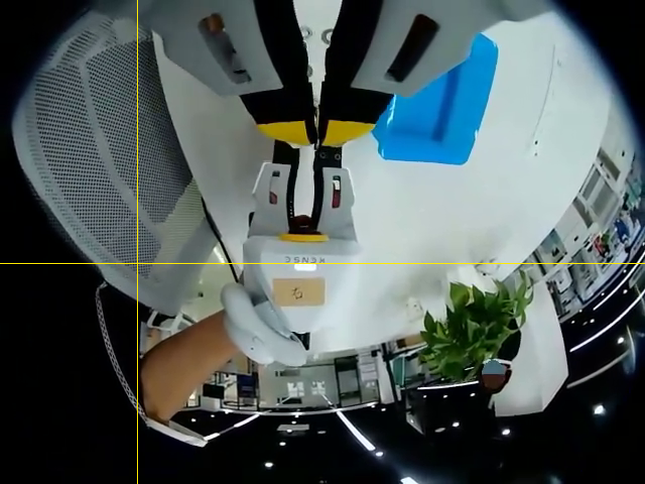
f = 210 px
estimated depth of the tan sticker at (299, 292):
10.2 centimeters
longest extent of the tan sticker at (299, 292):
2.6 centimeters
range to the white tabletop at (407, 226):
37.6 centimeters
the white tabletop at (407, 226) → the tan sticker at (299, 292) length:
33.0 centimeters
